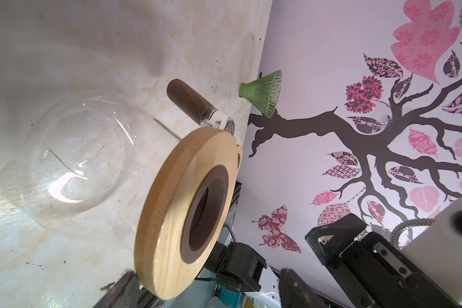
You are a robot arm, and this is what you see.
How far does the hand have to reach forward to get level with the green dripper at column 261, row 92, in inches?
about 15 in

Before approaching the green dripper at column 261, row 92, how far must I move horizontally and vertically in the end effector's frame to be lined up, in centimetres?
right: 12 cm; up: 4 cm

